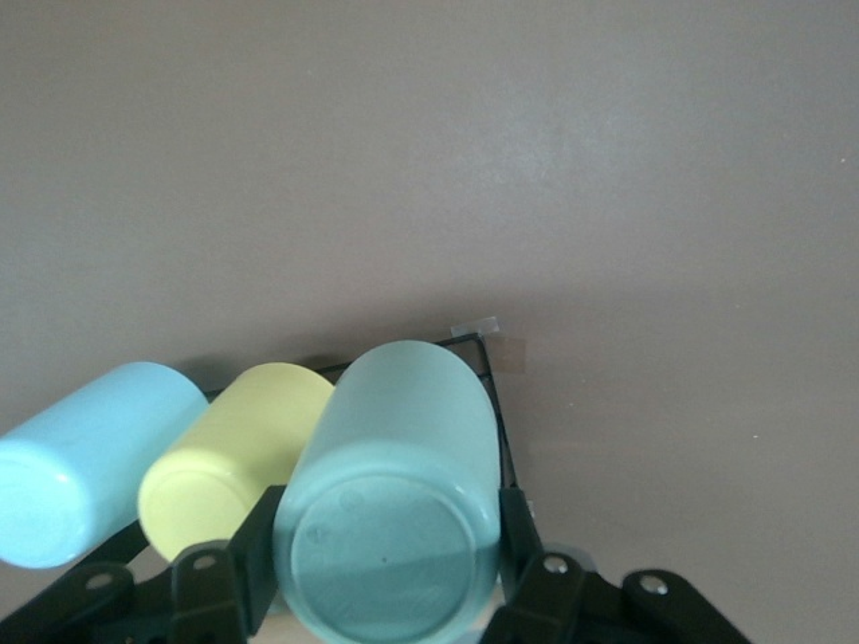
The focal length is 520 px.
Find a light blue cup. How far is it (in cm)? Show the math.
Location: (385, 523)
Edge pixels: (286, 492), (497, 492)
Size in the image = 497 − 286 = 211 px
Physical size ≈ 5.1 cm
Depth = focal length × physical size / size in the image = 520 × 5.1 / 211 = 12.6 cm
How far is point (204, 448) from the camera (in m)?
0.203
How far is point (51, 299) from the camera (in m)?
0.362
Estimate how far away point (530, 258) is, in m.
0.329
